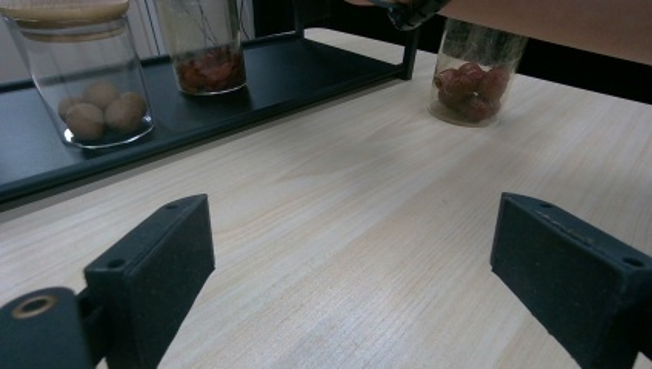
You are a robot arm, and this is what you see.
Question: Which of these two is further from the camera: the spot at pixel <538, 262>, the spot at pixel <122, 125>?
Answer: spot at pixel <122, 125>

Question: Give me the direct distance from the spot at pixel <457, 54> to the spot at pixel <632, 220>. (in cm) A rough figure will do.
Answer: 16

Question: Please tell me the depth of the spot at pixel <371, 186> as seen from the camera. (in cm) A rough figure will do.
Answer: 22

